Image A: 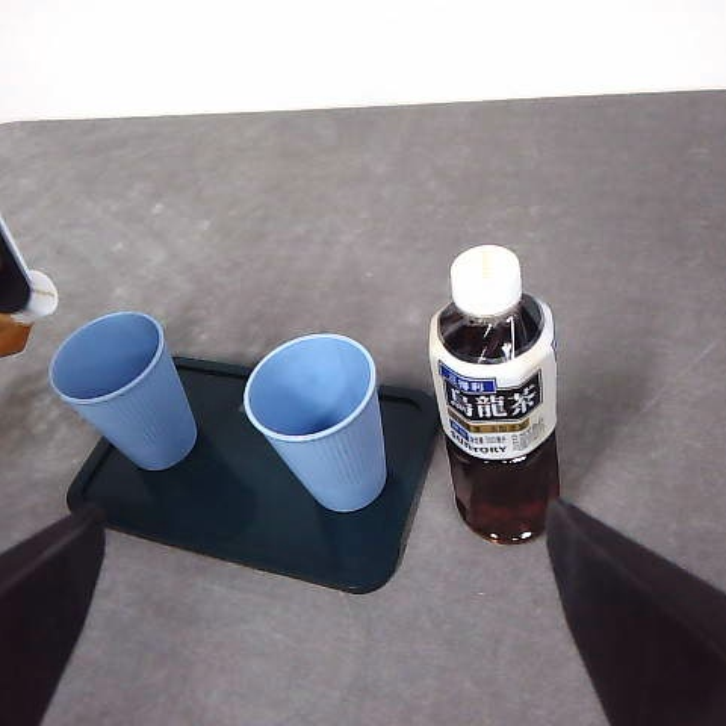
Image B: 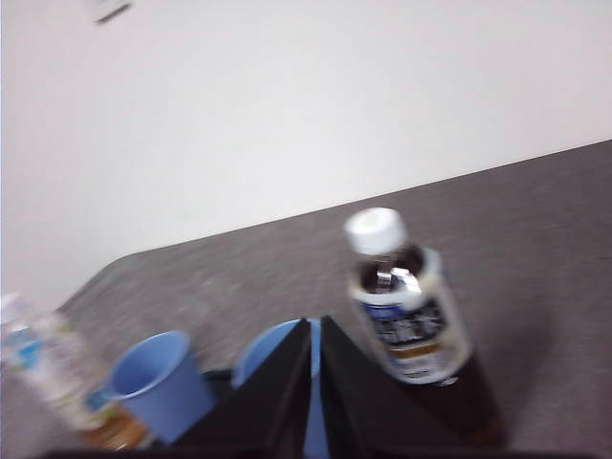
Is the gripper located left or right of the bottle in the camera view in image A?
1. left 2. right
1.

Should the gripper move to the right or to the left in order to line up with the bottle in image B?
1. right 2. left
1.

